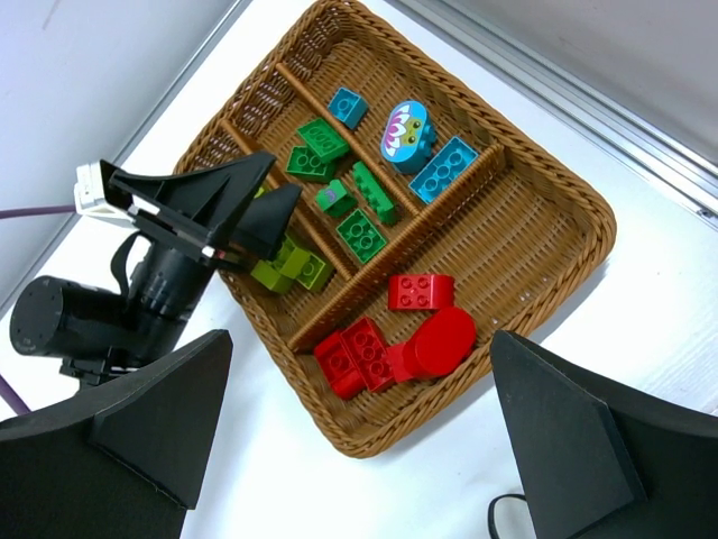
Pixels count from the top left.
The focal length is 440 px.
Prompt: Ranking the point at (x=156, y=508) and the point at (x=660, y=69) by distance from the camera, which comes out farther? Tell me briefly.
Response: The point at (x=660, y=69), it's more distant.

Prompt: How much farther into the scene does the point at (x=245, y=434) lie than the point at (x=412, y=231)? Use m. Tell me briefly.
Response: About 0.101 meters.

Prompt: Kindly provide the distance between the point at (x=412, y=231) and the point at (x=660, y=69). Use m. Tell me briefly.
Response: About 0.232 meters.

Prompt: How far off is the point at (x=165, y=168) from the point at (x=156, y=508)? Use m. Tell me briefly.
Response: About 0.604 meters, straight-line.

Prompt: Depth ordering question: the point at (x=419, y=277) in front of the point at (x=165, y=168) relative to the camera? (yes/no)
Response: yes

